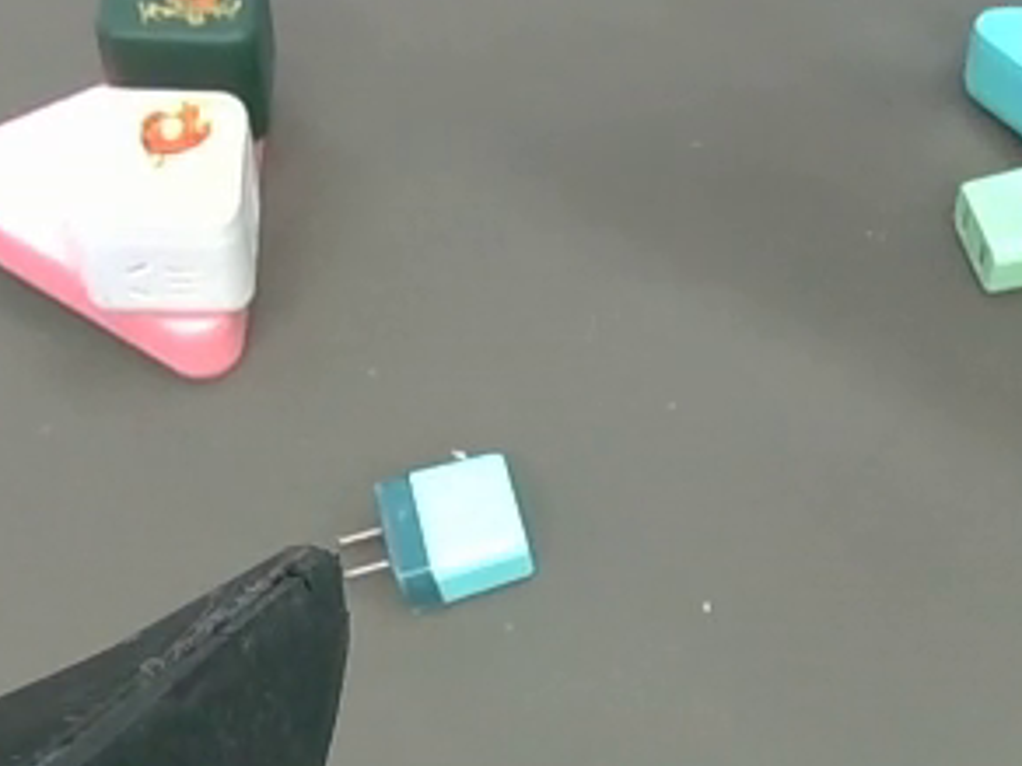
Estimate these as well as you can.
Operator: Does moving the white cube socket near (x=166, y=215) to the image centre require decreasing its x-coordinate?
Robot: No
Operator: If the arm must stay on the far side of the teal plug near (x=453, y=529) from the white cube socket, which side of the teal plug should it be on, right or left?
Robot: Right
